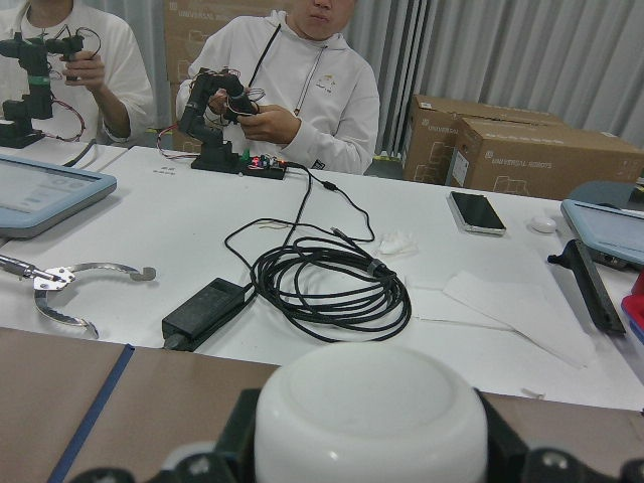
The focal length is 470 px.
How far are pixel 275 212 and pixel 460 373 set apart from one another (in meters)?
0.45

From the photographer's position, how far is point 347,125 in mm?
1325

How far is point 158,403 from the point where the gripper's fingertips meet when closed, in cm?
28.0

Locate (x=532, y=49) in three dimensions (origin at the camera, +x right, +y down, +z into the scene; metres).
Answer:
(1.314, -1.209, 2.941)

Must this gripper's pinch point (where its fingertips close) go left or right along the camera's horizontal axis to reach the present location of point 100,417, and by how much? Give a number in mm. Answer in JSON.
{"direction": "left", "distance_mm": 188}

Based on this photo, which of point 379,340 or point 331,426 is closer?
point 331,426

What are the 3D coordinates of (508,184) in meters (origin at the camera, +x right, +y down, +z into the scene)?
(0.982, -0.303, 2.493)

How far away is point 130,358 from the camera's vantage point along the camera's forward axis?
16.68 inches

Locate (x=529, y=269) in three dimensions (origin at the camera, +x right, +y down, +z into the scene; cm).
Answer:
(34.6, 4.6, 78.7)

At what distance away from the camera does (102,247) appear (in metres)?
0.71

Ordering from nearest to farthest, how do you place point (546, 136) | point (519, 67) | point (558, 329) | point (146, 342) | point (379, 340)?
1. point (146, 342)
2. point (379, 340)
3. point (558, 329)
4. point (546, 136)
5. point (519, 67)

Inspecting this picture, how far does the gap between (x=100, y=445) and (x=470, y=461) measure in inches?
12.92

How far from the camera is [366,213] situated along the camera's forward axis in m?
0.90

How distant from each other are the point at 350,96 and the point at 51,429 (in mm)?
1157

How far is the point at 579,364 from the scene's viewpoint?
1.959 feet

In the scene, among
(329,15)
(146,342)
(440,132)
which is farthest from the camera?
(440,132)

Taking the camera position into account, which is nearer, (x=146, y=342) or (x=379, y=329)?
(x=146, y=342)

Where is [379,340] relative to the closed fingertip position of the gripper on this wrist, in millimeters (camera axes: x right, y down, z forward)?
(59, 68, 432)

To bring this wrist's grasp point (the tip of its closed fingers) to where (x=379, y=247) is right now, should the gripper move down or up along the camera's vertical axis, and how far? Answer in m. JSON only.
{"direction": "up", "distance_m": 0.048}

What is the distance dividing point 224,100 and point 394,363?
105.3 cm

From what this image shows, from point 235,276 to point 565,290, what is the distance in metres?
0.51

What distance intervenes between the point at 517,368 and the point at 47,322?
0.57 m

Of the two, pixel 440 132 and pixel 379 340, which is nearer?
pixel 379 340

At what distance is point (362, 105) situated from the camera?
1.34 m

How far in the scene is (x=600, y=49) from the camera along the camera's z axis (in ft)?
9.56

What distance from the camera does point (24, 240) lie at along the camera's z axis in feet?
2.29

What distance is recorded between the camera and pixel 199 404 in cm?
39.0
